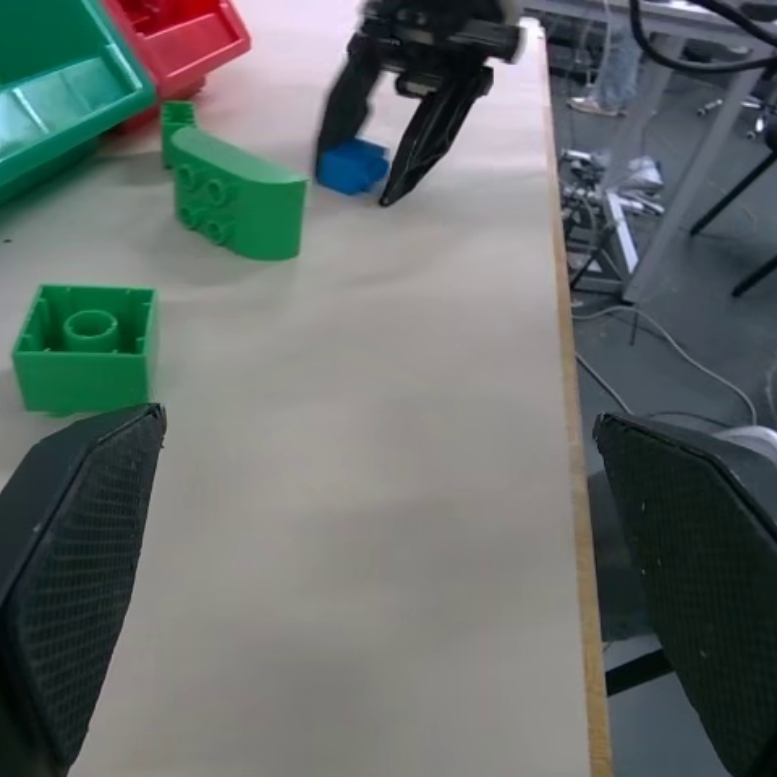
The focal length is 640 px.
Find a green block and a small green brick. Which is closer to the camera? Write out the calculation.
Green block: at (84, 356), depth ≈ 15.3 cm
Small green brick: at (178, 114), depth ≈ 28.6 cm
Compare the depths: 15.3 < 28.6
Closer: green block
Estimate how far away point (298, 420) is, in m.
0.179
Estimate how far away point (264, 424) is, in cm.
17.5
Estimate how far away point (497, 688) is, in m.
0.128
